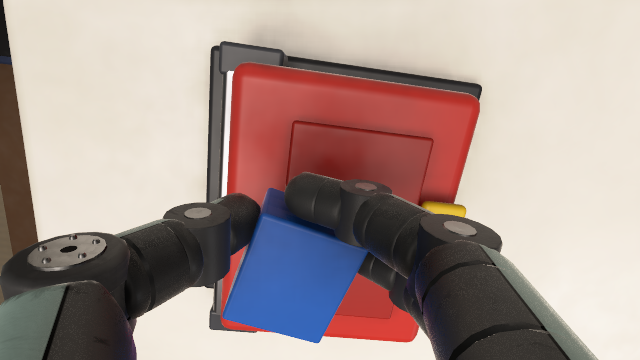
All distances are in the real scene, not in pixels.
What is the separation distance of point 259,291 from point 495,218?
0.834 ft

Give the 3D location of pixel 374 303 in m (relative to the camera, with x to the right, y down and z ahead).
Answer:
(0.040, 0.091, 0.233)

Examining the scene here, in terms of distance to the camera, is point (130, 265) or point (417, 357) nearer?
point (130, 265)

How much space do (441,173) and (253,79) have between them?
0.440 feet

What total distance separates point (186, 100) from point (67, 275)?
20.9 centimetres

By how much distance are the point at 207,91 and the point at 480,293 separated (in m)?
0.25

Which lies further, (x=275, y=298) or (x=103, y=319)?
(x=275, y=298)

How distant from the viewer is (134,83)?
25.3 centimetres

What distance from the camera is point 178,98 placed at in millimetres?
258

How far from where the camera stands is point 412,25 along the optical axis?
249mm

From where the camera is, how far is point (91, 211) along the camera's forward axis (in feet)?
0.93

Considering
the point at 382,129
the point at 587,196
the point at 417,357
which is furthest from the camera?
the point at 417,357

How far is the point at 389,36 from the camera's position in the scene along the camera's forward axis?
0.25 metres

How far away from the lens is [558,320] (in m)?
0.06

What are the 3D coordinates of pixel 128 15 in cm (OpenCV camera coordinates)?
(-14.4, -12.4, 23.8)

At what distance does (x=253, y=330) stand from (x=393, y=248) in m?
0.19

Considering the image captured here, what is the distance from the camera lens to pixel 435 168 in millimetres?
208

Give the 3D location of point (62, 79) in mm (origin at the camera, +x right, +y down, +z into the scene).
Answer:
(-204, -80, 250)

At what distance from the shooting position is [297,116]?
0.19 m

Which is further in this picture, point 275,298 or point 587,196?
point 587,196

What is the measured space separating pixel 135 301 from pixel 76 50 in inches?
9.65

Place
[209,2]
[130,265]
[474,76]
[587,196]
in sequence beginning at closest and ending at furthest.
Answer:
[130,265]
[209,2]
[474,76]
[587,196]

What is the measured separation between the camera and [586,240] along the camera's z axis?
1.035ft
